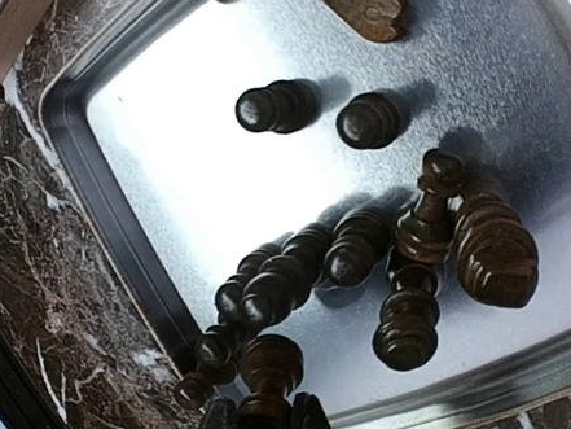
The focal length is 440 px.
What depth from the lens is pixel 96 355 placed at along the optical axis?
187mm

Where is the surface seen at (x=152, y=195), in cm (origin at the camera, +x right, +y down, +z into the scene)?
(-4.7, -0.7, 15.1)

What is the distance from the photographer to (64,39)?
0.482ft

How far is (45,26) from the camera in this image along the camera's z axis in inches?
5.86

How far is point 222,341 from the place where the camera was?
0.13 m

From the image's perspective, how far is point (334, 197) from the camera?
0.13m

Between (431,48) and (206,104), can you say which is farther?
(206,104)

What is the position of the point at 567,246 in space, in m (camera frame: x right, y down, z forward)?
(0.081, 0.010, 0.110)

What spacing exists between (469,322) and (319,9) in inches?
4.02

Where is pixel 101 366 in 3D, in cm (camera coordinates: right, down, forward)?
(-8.5, 7.2, 18.8)

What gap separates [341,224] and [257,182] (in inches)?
1.25

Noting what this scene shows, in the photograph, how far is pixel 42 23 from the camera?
0.15 meters

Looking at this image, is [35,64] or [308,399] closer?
[308,399]

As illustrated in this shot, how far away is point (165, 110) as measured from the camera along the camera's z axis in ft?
0.46

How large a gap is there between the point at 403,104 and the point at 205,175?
6.6 cm

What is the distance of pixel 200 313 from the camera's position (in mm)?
158

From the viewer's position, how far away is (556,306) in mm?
115

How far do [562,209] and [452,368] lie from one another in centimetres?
6.0

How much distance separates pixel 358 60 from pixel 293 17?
0.074ft

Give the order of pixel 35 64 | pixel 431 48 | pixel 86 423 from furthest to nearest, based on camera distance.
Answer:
pixel 86 423
pixel 35 64
pixel 431 48

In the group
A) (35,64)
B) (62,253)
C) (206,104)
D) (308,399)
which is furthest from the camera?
(62,253)

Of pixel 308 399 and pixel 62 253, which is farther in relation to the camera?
pixel 62 253

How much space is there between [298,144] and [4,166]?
0.467 ft
